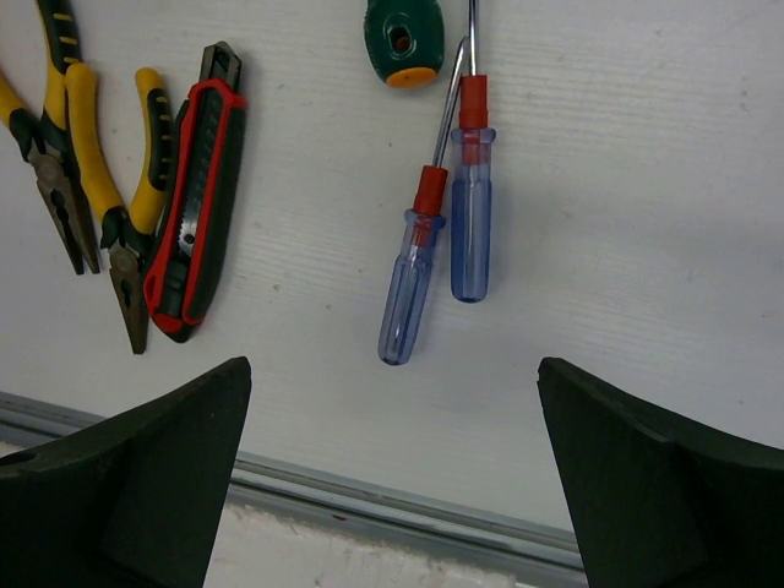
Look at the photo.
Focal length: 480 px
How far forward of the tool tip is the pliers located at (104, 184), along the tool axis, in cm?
Approx. 14.0 centimetres.

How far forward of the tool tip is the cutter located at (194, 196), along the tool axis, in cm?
Approx. 12.3 centimetres.

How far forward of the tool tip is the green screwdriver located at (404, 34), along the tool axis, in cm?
Approx. 12.8 centimetres.

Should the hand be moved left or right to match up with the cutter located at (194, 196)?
Looks like left.

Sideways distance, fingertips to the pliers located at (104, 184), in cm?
For the pliers located at (104, 184): 15.7 centimetres to the left.

